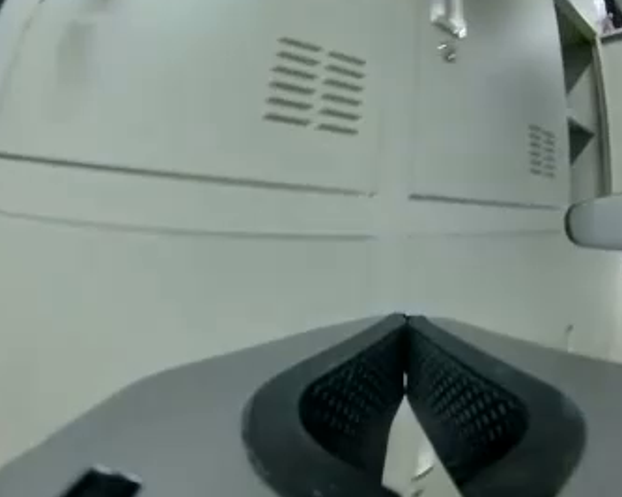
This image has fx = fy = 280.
[request] Find the depth of point (x=322, y=241). Tell me briefly.
[reply] Somewhere near 20.4 cm.
[request] Find the depth of the locker doors at pixel (x=200, y=23). Tell me briefly.
[reply] Somewhere near 15.1 cm.
[request] Find the depth of the small silver handle at pixel (x=449, y=4). Tell me briefly.
[reply] Somewhere near 19.2 cm.
[request] Find the depth of point (x=372, y=127). Tell me briefly.
[reply] Somewhere near 19.6 cm.
[request] Find the depth of point (x=380, y=212). Tell me briefly.
[reply] Somewhere near 21.0 cm.
[request] Find the depth of point (x=484, y=83). Tell me briefly.
[reply] Somewhere near 21.9 cm.
[request] How much distance separates the camera from point (x=449, y=156)? Answer in a sentence.
[reply] Point (x=449, y=156) sits about 21.9 cm away.
